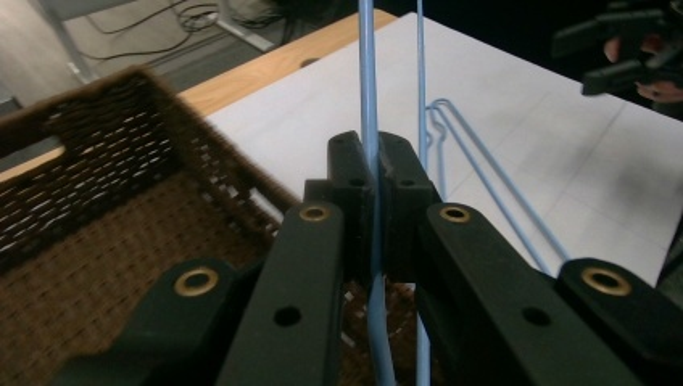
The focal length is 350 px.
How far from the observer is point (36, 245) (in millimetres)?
320

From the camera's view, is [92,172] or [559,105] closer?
[92,172]

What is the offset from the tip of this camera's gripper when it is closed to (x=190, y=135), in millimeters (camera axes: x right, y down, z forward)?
(-139, -46, 203)

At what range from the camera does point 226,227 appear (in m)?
0.34

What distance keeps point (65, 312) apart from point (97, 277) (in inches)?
1.33

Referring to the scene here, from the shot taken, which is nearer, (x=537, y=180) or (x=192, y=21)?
(x=537, y=180)

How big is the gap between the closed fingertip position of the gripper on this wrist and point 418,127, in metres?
0.37

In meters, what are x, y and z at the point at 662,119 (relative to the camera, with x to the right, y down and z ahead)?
(0.454, -0.104, 0.491)

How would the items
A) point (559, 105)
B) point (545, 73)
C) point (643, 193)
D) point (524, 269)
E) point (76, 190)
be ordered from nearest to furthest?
point (524, 269) → point (76, 190) → point (643, 193) → point (559, 105) → point (545, 73)

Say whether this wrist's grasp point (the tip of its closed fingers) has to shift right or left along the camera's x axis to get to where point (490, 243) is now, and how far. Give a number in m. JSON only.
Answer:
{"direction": "right", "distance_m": 0.025}

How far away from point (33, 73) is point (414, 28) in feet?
5.66

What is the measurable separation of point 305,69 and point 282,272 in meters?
0.51

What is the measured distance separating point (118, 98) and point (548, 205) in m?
0.45

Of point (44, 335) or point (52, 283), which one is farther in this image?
point (52, 283)

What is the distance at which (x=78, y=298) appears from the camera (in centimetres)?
29.2

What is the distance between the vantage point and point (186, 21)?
194.4 centimetres

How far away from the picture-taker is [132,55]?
5.570ft

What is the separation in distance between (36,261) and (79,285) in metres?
0.05

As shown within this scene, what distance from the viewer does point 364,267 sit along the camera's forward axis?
0.09 m

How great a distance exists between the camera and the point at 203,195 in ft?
1.20

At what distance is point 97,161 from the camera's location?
0.33 metres

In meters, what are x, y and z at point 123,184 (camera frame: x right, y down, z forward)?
(-0.228, -0.009, 0.363)

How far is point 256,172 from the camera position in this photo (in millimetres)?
251

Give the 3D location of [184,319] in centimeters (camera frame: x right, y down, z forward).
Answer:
(-2.5, 2.0, 5.5)

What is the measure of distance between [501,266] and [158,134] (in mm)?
378

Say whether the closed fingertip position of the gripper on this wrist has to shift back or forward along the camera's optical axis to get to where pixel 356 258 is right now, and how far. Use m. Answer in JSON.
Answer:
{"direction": "back", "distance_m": 0.017}

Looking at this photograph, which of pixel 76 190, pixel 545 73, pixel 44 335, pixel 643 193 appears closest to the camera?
pixel 44 335
